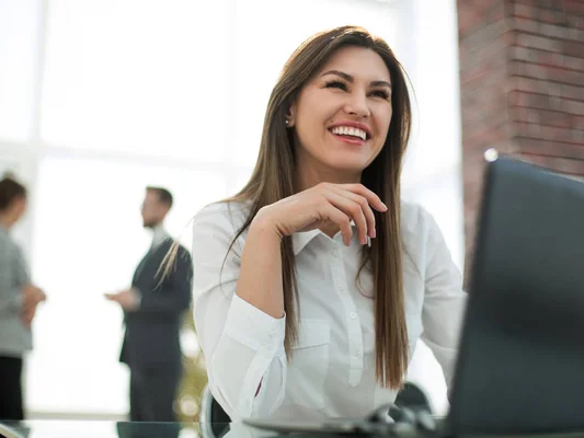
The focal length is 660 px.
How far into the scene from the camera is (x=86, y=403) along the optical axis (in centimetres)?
499

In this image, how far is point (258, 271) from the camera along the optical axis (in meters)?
0.93

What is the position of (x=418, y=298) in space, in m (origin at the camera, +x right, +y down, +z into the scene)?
(0.25, 0.15, 1.28)

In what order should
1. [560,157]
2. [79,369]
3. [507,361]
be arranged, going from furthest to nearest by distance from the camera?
1. [79,369]
2. [560,157]
3. [507,361]

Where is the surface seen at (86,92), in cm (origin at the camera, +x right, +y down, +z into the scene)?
(-162, -99, 522)

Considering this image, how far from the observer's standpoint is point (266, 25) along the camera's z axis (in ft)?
19.0

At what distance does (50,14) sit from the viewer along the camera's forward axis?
5.24 metres

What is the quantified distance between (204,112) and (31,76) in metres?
1.36

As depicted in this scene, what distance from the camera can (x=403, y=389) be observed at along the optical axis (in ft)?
4.22

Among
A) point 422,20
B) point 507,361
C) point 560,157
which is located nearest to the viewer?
point 507,361

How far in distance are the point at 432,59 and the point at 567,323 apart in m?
5.42

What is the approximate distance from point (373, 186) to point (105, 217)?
4.12 meters

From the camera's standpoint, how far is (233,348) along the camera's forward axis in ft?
3.09

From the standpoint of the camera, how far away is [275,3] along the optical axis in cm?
579

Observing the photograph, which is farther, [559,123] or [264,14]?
[264,14]

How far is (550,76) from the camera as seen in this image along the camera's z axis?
296cm

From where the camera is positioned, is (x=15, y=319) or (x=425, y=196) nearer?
(x=15, y=319)

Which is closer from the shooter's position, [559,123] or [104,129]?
[559,123]

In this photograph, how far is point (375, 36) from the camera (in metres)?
1.34

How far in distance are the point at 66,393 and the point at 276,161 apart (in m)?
4.26

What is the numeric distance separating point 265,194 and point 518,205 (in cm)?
83

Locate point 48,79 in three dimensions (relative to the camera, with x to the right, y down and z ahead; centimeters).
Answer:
(-189, -109, 519)

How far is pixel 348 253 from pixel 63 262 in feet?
13.9
